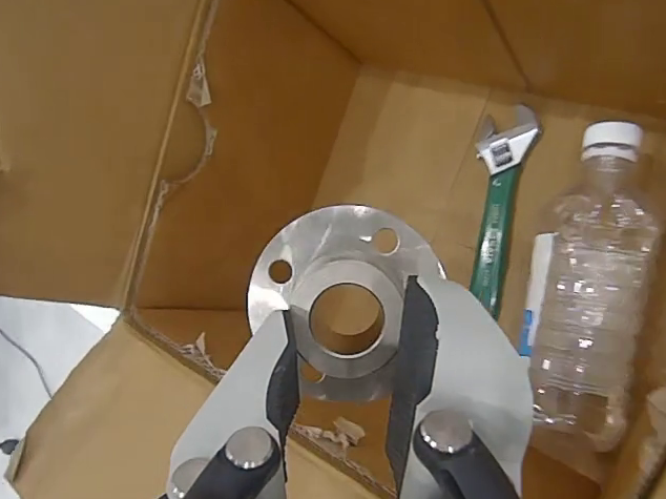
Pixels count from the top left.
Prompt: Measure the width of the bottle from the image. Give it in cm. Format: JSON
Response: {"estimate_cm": 6.3}

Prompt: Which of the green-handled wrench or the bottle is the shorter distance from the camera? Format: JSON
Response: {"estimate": "bottle"}

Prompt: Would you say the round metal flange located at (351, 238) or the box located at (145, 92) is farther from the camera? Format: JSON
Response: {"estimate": "box"}

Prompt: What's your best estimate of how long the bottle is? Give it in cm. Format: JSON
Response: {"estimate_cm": 17.5}

